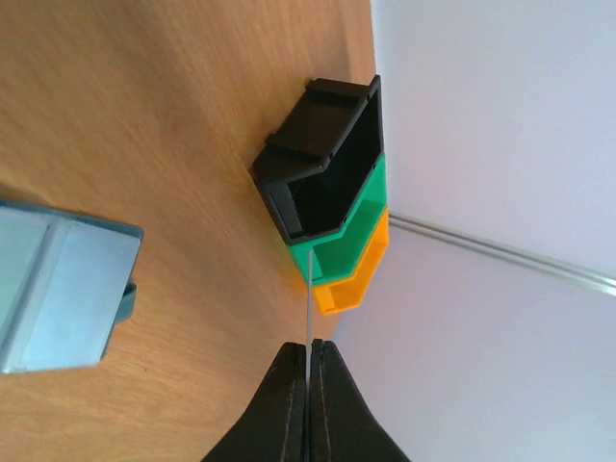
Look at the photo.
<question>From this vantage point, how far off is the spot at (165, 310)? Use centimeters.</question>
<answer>34.2 cm</answer>
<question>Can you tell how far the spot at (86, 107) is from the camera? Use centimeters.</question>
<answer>22.6 cm</answer>
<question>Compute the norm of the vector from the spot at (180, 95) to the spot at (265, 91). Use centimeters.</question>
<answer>11.1 cm</answer>
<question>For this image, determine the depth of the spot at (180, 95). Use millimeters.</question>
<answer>286 mm</answer>
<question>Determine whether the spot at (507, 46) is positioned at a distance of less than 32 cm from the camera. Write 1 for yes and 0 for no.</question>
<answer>0</answer>
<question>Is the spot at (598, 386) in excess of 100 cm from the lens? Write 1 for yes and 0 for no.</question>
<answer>0</answer>
